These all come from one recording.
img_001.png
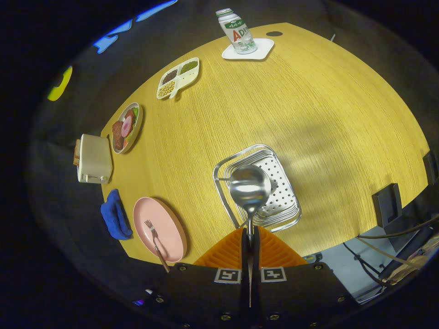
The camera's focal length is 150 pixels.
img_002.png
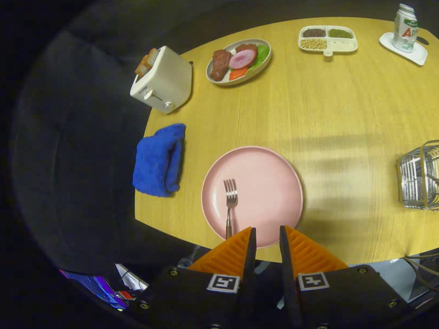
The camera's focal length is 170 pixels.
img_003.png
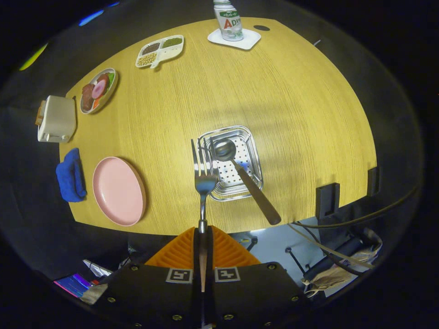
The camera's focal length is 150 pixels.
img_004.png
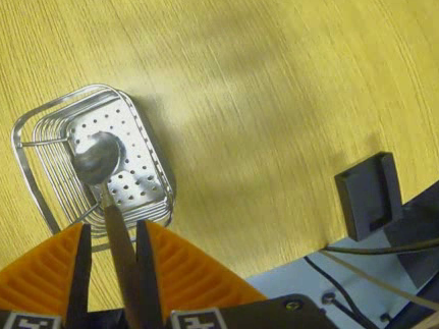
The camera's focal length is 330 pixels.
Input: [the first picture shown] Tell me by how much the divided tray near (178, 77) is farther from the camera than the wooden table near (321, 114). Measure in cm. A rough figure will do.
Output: 17cm
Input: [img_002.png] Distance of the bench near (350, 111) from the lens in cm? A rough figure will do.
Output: 24cm
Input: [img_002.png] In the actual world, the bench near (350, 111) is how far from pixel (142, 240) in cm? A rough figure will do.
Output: 93cm
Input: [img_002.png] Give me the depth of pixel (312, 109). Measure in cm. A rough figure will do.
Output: 29cm
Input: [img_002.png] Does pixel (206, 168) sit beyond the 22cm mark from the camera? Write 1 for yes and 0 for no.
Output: 1
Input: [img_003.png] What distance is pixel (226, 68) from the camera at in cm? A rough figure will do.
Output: 28cm
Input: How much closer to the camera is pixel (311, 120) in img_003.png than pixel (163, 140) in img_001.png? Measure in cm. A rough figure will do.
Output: 12cm
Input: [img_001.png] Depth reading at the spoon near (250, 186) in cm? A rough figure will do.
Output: 14cm
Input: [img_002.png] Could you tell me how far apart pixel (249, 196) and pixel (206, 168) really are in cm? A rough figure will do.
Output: 13cm
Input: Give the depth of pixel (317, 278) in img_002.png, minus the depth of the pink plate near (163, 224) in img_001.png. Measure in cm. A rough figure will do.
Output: -27cm
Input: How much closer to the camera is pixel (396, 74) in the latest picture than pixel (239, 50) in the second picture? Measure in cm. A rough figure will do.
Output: 14cm
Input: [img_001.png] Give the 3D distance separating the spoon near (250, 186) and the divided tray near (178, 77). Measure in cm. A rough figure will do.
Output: 45cm
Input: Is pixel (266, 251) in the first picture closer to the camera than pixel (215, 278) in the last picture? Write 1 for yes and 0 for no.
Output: 1
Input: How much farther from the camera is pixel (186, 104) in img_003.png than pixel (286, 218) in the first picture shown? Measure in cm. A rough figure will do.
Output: 10cm
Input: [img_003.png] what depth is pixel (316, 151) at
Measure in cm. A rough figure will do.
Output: 26cm
